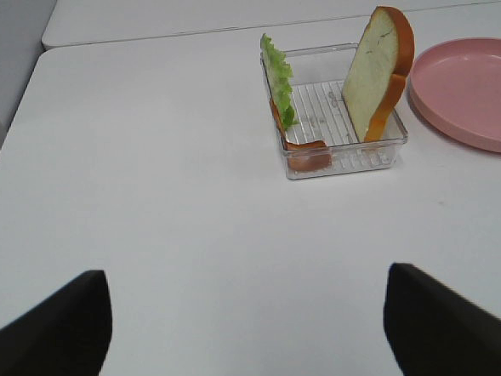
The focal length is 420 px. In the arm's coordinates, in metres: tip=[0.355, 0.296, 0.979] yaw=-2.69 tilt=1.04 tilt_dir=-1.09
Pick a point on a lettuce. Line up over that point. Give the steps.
Lettuce: pixel (278, 81)
Spot straight below the gripper: below the picture
Offset right in the picture ≈ 0.034 m
Offset up in the picture ≈ 0.343 m
Picture right, in the arm's axes = (cos(yaw), sin(yaw)) = (cos(-2.69), sin(-2.69)) = (-0.900, -0.436)
Picture up, in the arm's axes = (-sin(yaw), cos(yaw)) = (0.436, -0.900)
Move = offset right * picture right + offset up * picture up = 0.034 * (-0.900, -0.436) + 0.343 * (0.436, -0.900) = (0.119, -0.324) m
New position = tip + move = (0.355, 0.296) + (0.119, -0.324) = (0.474, -0.028) m
Length of the move = sqrt(0.119^2 + (-0.324)^2) = 0.345 m
Already lined up (within 0.02 m)? 0.345 >= 0.02, so no
